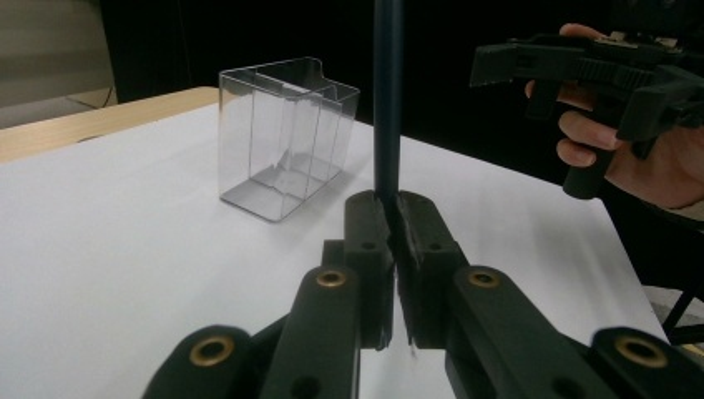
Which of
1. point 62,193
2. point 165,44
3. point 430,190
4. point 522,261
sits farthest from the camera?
point 165,44

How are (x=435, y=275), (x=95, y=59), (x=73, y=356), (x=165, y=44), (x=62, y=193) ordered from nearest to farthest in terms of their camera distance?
(x=435, y=275) < (x=73, y=356) < (x=62, y=193) < (x=165, y=44) < (x=95, y=59)

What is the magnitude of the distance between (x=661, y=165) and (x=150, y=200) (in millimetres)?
375

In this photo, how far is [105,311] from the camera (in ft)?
0.610

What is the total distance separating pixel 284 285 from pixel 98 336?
3.84 inches

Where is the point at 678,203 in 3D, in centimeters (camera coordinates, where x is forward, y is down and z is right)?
(25.8, 0.3, 23.5)

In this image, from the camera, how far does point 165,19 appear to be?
111.5cm

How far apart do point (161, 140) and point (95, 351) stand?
0.236 meters

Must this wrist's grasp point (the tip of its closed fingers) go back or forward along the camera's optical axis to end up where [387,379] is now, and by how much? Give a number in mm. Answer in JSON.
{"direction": "forward", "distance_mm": 73}

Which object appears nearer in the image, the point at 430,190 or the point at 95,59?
the point at 430,190

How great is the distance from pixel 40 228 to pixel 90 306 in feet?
0.264

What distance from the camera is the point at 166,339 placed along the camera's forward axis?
0.591ft

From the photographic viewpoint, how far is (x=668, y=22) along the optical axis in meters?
0.212

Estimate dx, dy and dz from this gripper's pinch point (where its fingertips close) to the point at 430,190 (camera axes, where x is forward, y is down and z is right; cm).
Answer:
(26.3, -1.7, 7.2)

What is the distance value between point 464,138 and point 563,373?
2.754 feet

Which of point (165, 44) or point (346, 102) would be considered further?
point (165, 44)

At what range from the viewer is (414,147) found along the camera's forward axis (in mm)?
470

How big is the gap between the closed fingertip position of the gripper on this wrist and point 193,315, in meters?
0.138

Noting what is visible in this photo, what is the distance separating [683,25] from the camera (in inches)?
8.23

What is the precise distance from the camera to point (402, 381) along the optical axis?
18.7 centimetres

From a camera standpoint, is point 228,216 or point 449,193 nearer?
point 228,216

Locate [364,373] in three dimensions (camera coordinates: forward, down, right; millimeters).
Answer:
(186, 90, 6)

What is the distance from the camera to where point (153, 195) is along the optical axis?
10.89 inches

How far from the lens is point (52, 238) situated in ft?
0.723

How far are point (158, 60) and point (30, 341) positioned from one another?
121.9 centimetres

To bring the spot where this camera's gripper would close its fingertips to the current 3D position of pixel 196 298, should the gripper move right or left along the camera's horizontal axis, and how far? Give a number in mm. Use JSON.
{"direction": "left", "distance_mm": 98}

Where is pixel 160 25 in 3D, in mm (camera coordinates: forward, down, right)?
(1113, -542, -599)
